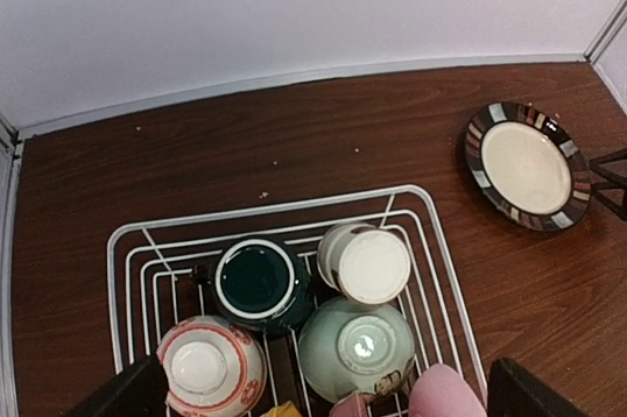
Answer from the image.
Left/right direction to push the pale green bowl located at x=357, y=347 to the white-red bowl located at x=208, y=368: left.
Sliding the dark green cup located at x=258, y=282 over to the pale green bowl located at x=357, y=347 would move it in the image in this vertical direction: down.
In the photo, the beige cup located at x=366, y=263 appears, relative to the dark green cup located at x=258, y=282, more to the right.
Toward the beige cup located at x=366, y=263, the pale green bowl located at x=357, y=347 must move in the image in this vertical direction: up.
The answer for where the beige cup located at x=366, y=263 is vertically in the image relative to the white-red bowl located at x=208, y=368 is up.
